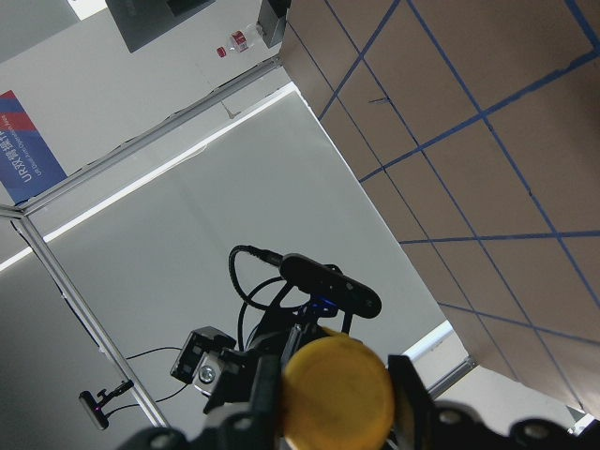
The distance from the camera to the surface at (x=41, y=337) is 200 cm.
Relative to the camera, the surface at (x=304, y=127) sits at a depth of 218 cm.
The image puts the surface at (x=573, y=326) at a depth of 85 cm.
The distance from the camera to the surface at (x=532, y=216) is 76 cm.
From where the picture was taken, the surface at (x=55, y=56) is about 218 cm away.
